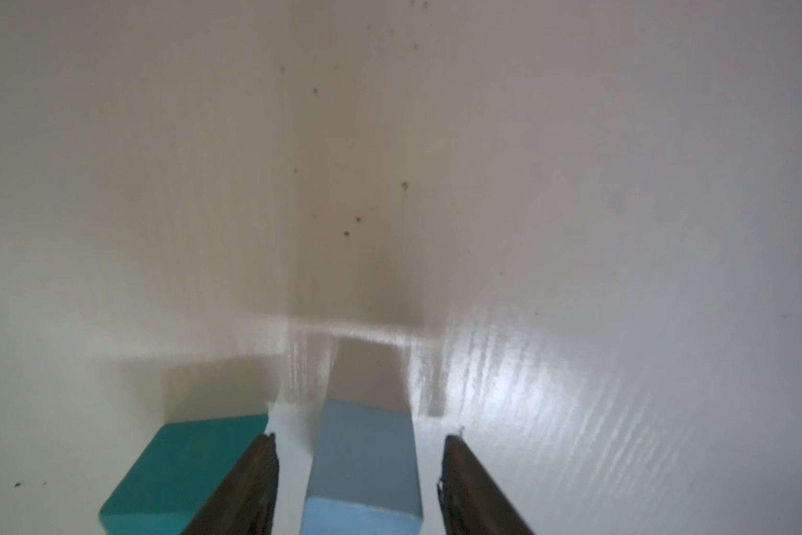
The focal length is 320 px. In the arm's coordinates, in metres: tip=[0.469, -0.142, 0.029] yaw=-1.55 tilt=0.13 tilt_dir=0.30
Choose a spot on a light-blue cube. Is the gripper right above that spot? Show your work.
Light-blue cube: pixel (362, 472)
Where the gripper would land: (359, 451)
Gap right in the picture ≈ 0.001 m
Gap up in the picture ≈ 0.006 m (measured in the arm's xy plane; from this camera angle, the point appears below the landing spot)
Picture right, in the arm's axes = (cos(yaw), sin(yaw)) = (cos(-1.55), sin(-1.55)) = (0.021, -1.000)
Picture up, in the arm's axes = (-sin(yaw), cos(yaw)) = (1.000, 0.021)
Move = gap right * picture right + gap up * picture up = 0.001 * (0.021, -1.000) + 0.006 * (1.000, 0.021) = (0.006, -0.001) m
New position = tip + move = (0.469, -0.142) + (0.006, -0.001) = (0.475, -0.143) m
Distance to move = sqrt(0.006^2 + (-0.001)^2) = 0.006 m
Lined up (within 0.02 m)? 0.006 < 0.02, so yes
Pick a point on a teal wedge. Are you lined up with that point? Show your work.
Teal wedge: pixel (184, 472)
Where the gripper would land: (359, 451)
Gap right in the picture ≈ -0.052 m
Gap up in the picture ≈ -0.005 m
Picture right, in the arm's axes = (cos(yaw), sin(yaw)) = (cos(-1.55), sin(-1.55)) = (0.021, -1.000)
Picture up, in the arm's axes = (-sin(yaw), cos(yaw)) = (1.000, 0.021)
Move = gap right * picture right + gap up * picture up = -0.052 * (0.021, -1.000) + (-0.005) * (1.000, 0.021) = (-0.006, 0.052) m
New position = tip + move = (0.469, -0.142) + (-0.006, 0.052) = (0.463, -0.090) m
Distance to move = sqrt((-0.006)^2 + 0.052^2) = 0.052 m
Lined up (within 0.02 m)? 0.052 >= 0.02, so no
